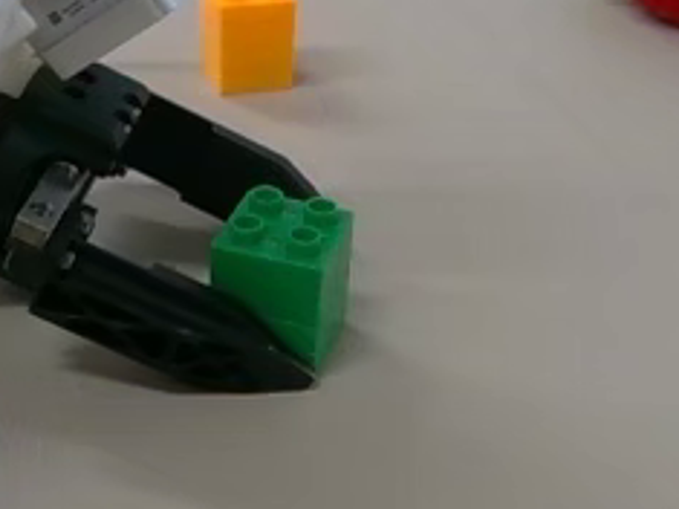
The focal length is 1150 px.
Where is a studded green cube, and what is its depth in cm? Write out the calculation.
Position in the image: (284, 250)
Opposite edges: (230, 217), (345, 299)
Apparent size = √((345 - 230)² + (299 - 217)²) = 141 px
Actual size ≈ 3.8 cm
Depth = focal length · actual size / apparent size = 1150 · 3.8 / 141 = 31.0 cm
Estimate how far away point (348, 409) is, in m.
0.291
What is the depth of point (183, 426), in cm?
28.4
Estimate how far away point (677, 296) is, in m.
0.338
